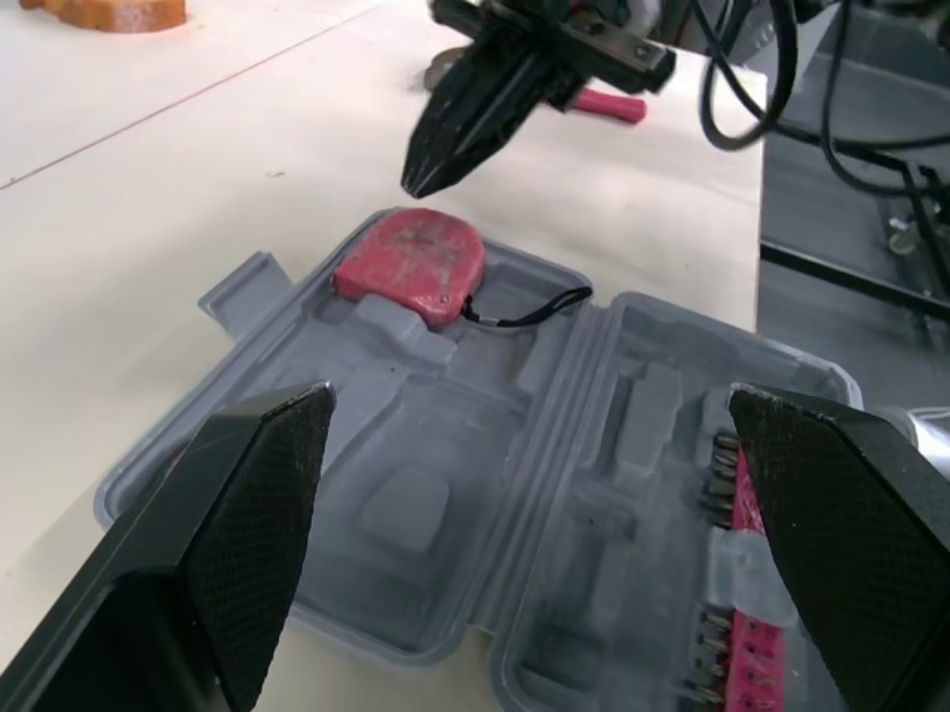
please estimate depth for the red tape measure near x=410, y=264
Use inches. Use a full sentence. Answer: The distance between the lens and the red tape measure near x=410, y=264 is 11 inches.
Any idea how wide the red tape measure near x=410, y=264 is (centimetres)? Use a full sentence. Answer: The red tape measure near x=410, y=264 measures 6 centimetres across.
